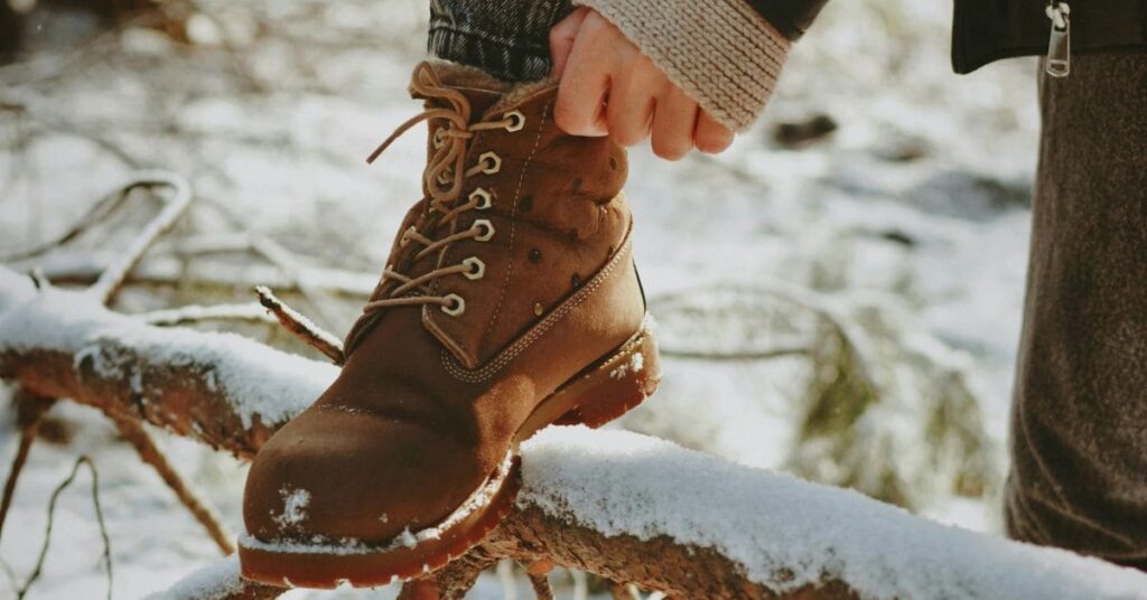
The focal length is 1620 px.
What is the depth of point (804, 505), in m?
0.65
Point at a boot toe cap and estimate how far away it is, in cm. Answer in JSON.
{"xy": [355, 478], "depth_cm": 68.7}
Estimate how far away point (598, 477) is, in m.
0.70
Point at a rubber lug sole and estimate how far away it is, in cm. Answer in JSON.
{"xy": [473, 526], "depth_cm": 70.8}
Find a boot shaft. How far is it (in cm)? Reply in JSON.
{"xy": [511, 211], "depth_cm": 77.5}
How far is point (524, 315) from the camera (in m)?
0.77
